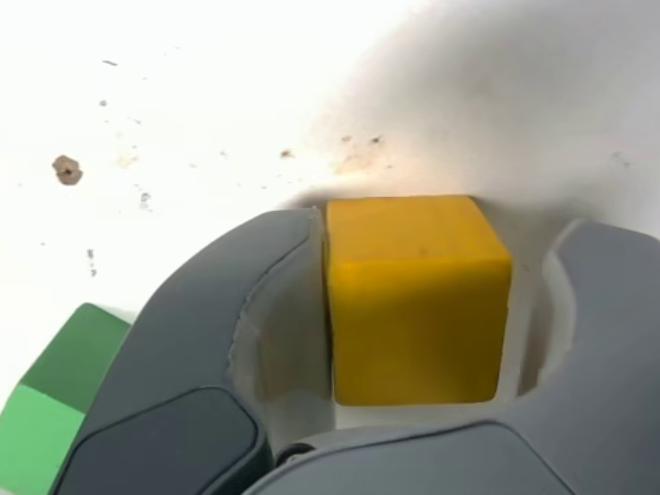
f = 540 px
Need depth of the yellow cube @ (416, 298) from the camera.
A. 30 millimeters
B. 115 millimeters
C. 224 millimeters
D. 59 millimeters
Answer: B. 115 millimeters
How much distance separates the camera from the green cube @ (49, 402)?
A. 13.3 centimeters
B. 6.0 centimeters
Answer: A. 13.3 centimeters
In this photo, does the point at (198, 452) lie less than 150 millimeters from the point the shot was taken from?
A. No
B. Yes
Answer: B. Yes
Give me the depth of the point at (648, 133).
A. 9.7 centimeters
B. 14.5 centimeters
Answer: B. 14.5 centimeters
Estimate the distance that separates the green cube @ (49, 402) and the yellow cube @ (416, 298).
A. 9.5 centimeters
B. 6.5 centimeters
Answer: A. 9.5 centimeters
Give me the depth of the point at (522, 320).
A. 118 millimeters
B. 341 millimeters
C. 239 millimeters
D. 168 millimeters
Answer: D. 168 millimeters
